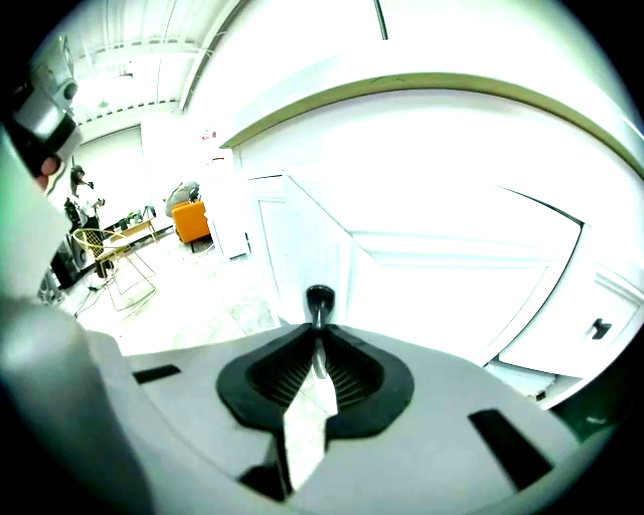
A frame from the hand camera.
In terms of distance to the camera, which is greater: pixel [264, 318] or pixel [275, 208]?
Pixel [264, 318].
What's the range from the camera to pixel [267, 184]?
29.4 centimetres.
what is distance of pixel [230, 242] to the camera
129.0 centimetres.
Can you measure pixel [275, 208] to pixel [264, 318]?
66.4 centimetres.
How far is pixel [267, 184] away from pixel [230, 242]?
122.9 centimetres.
